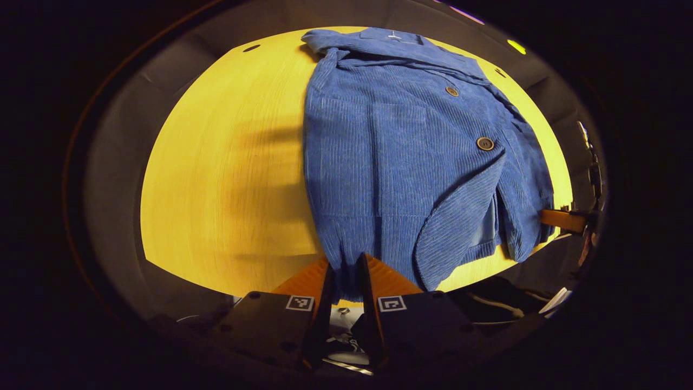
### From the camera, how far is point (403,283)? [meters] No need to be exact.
0.09 m

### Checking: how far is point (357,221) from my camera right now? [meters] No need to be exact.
0.15 m

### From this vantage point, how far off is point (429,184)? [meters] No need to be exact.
0.16 m

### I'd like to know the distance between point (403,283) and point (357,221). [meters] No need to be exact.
0.07 m

